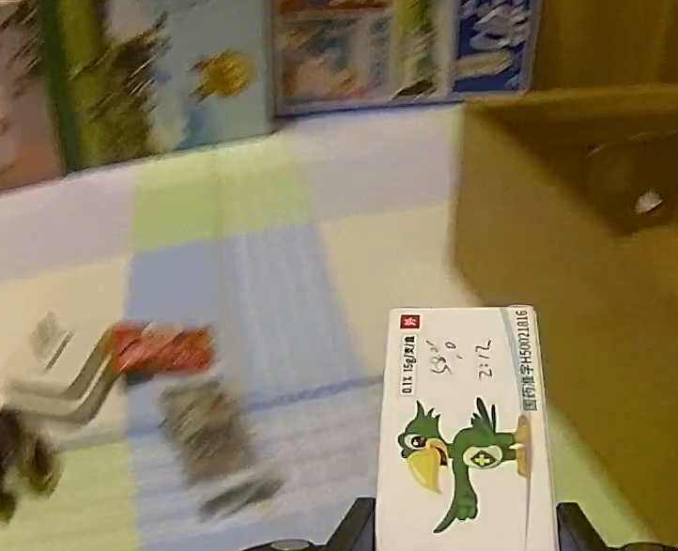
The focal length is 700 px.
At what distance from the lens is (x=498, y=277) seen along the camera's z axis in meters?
0.421

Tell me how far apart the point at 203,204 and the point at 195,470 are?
285 millimetres

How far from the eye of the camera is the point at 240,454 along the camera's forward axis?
1.153ft

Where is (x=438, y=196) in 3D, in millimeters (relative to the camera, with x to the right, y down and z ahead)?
(81, -66, 578)

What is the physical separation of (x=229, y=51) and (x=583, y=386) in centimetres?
43.4

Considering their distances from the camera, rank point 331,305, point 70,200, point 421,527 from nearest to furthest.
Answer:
point 421,527
point 331,305
point 70,200

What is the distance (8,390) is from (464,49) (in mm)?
537

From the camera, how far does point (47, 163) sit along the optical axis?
61.0 centimetres

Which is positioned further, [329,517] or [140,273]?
[140,273]

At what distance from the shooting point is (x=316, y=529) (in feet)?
1.087

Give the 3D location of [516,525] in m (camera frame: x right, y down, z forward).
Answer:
(0.035, 0.050, 0.131)

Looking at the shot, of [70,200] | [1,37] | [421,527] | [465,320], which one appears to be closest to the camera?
[421,527]

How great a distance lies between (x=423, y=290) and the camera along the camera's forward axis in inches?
18.92

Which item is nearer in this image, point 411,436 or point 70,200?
point 411,436

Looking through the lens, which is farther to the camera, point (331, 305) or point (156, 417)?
point (331, 305)

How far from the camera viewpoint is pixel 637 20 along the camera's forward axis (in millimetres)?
837

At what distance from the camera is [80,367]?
38.9cm

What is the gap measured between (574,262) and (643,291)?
0.055 meters

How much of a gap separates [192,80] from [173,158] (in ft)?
0.248

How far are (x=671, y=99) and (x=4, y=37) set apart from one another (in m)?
0.537

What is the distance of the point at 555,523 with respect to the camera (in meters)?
0.130

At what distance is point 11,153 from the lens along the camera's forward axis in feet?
1.941

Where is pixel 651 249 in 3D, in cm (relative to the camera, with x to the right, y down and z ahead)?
(24.4, -2.4, 51.4)
